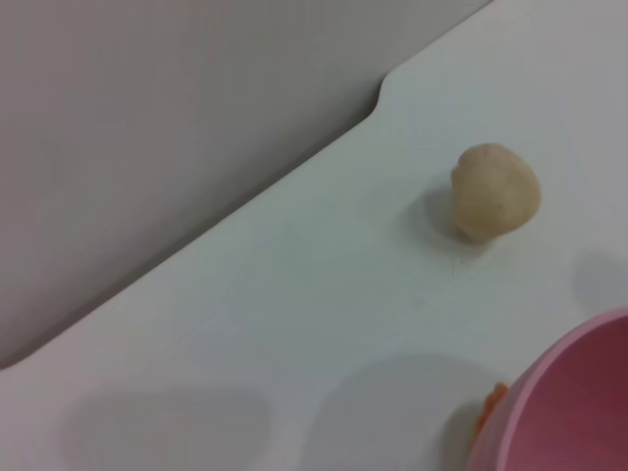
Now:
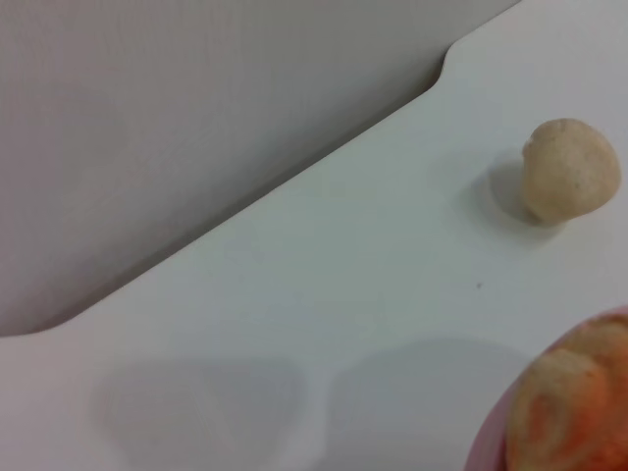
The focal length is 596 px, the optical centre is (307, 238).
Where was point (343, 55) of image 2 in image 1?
[281, 91]
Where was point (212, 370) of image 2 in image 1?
[165, 400]
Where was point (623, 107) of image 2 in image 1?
[546, 128]
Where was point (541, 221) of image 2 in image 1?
[472, 240]
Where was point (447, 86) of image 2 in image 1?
[383, 115]
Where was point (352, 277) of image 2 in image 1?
[298, 301]
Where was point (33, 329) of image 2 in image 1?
out of view
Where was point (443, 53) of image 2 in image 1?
[378, 83]
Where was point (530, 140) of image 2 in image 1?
[457, 165]
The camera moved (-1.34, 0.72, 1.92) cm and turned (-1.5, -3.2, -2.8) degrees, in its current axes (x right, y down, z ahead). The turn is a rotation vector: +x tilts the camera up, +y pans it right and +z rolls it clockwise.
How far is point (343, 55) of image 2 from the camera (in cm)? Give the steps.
Match in image 1: (281, 91)
Lens distortion: small
With the camera's turn undone = (281, 91) rotated by (1.5, 3.2, 2.8) degrees = (322, 74)
Disparity in x = 322 − 343 = -21 px
Pixels from centre = 322 − 307 = 15 px
Depth = (focal length × move right − pixels from centre × move ahead) ÷ disparity = (596 × (-1.34) − 15 × 1.92) ÷ (-21) = (-798.64 − 28.8) ÷ (-21) = -827.44 ÷ (-21) = 39.4 cm
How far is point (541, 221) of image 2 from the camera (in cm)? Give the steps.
Match in image 1: (472, 240)
Lens distortion: small
With the camera's turn undone = (472, 240) rotated by (1.5, 3.2, 2.8) degrees = (509, 233)
Disparity in x = 509 − 541 = -32 px
Pixels from centre = 509 − 307 = 202 px
Depth = (focal length × move right − pixels from centre × move ahead) ÷ disparity = (596 × (-1.34) − 202 × 1.92) ÷ (-32) = (-798.64 − 387.84) ÷ (-32) = -1186.48 ÷ (-32) = 37.1 cm
